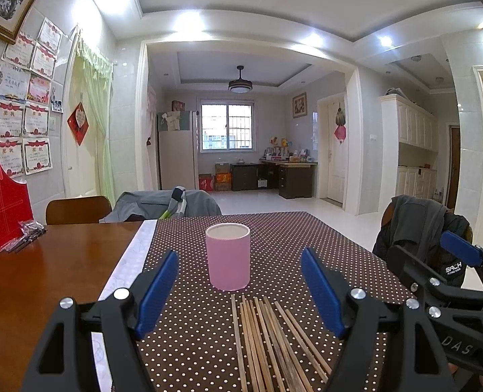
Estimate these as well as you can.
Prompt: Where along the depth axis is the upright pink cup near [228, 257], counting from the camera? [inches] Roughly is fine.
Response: 14 in

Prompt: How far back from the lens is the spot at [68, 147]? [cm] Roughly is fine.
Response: 126 cm

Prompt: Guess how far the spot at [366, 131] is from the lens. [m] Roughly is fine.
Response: 2.62 m

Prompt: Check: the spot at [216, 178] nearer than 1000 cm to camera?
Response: yep

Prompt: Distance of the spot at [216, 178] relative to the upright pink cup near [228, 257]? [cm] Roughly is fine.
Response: 423 cm

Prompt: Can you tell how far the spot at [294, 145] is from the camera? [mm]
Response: 4506 mm

